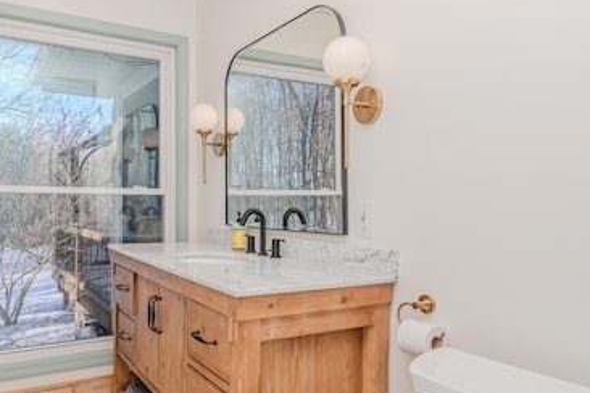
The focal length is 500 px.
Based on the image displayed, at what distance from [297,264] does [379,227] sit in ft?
1.25

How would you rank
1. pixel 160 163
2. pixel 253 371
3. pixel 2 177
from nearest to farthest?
pixel 253 371, pixel 2 177, pixel 160 163

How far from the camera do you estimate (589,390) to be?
3.52ft

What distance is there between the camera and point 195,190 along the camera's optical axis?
3083 millimetres

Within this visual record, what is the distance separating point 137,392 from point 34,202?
45.1 inches

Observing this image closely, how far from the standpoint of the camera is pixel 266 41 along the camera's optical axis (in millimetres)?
2351

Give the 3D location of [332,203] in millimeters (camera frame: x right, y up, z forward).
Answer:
(141, -26, 1932)

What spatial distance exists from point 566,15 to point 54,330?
275cm

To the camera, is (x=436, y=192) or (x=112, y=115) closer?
(x=436, y=192)

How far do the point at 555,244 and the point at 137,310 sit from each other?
1665 millimetres

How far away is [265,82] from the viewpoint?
2351 mm

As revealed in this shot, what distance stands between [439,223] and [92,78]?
7.18 feet

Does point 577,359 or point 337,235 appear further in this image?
point 337,235

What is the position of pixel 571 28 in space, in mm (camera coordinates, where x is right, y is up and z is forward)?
(645, 396, 1202)

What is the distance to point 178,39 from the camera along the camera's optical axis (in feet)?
10.0

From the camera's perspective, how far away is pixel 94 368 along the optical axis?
2787mm

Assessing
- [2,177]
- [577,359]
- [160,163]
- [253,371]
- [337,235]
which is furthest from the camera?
[160,163]

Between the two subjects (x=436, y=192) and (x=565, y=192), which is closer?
(x=565, y=192)

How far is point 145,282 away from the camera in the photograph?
6.86 ft

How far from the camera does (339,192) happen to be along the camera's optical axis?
1899 mm

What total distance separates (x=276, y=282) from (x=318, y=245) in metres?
0.54

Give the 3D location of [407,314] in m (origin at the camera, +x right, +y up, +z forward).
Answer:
(0.35, -0.38, 1.64)

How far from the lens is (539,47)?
127 centimetres
